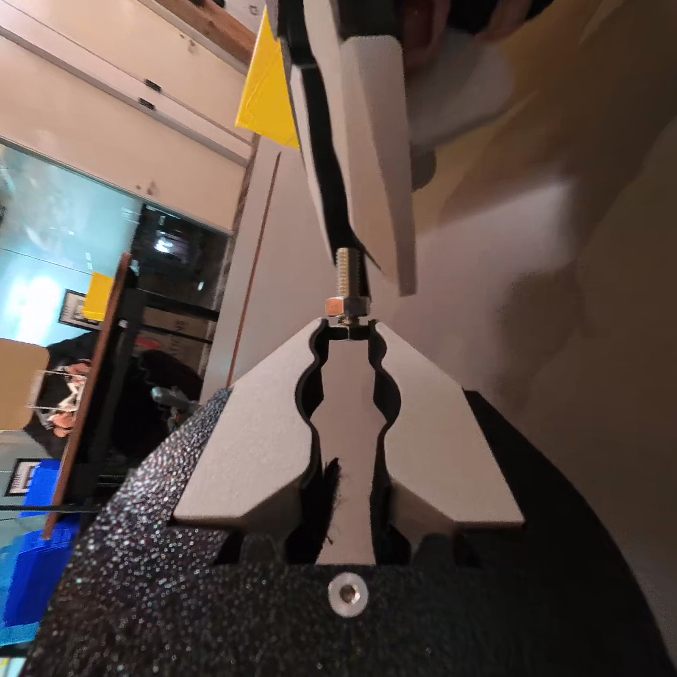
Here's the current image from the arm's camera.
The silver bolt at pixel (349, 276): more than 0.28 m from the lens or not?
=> nope
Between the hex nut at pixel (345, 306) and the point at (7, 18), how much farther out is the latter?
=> 3.104 m
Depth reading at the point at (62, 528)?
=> 1.482 m
